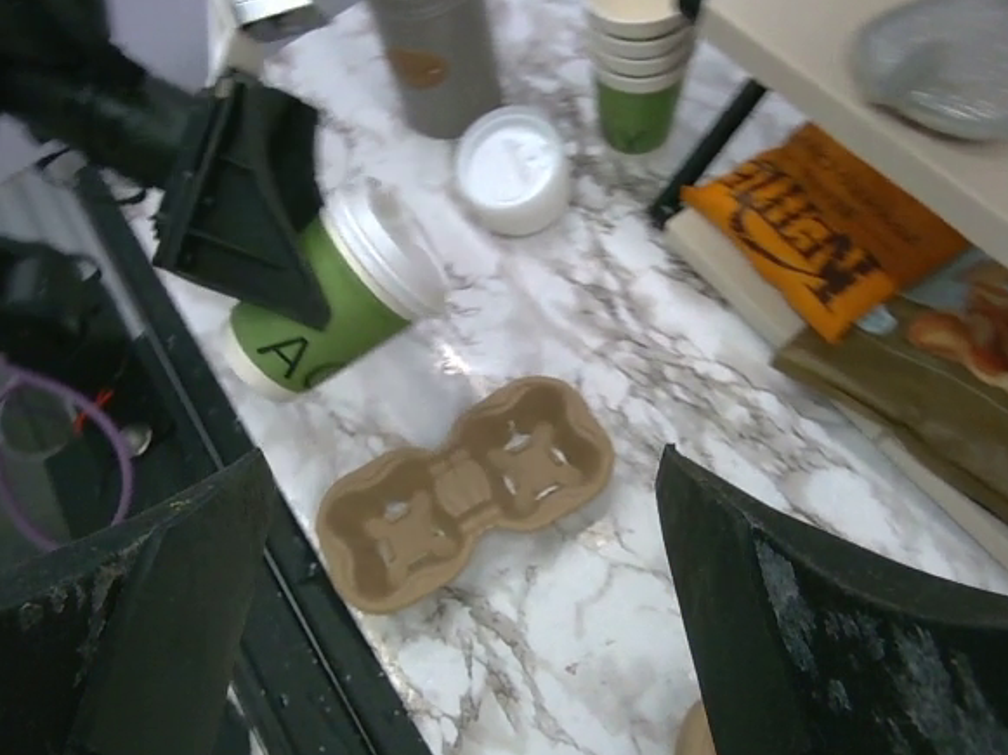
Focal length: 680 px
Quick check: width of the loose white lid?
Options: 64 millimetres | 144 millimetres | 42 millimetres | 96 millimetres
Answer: 96 millimetres
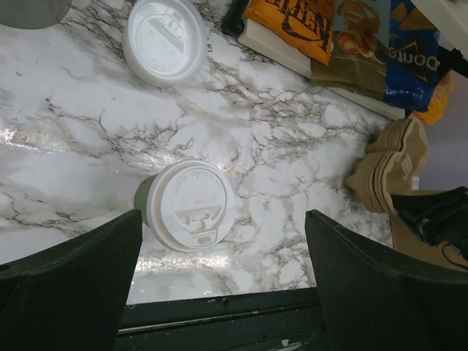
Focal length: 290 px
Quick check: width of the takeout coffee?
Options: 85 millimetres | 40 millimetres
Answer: 85 millimetres
